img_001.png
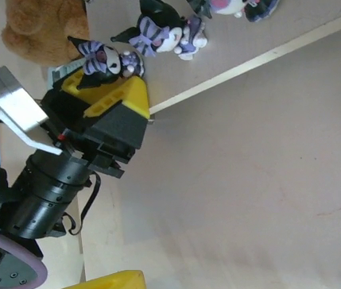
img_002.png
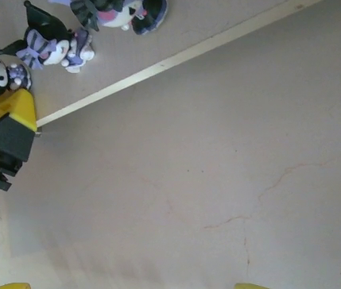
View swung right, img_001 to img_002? yes
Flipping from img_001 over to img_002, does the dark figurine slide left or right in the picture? left
